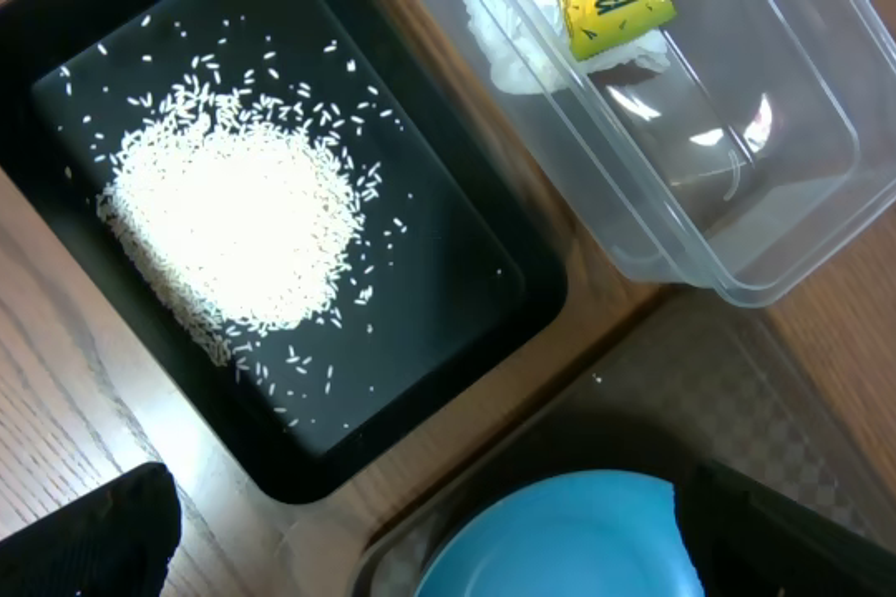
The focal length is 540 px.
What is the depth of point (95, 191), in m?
0.281
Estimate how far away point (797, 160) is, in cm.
29.7
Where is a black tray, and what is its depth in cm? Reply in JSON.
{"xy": [453, 359], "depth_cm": 30.6}
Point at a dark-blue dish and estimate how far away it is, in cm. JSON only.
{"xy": [569, 539], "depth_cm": 31.3}
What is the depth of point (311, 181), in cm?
29.5
